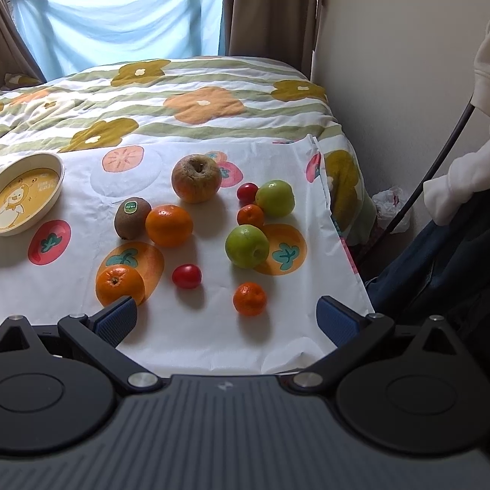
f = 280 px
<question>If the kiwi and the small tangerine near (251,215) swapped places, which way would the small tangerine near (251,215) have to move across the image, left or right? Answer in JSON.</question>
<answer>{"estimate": "left"}</answer>
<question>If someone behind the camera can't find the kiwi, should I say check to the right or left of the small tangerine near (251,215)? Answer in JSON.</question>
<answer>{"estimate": "left"}</answer>
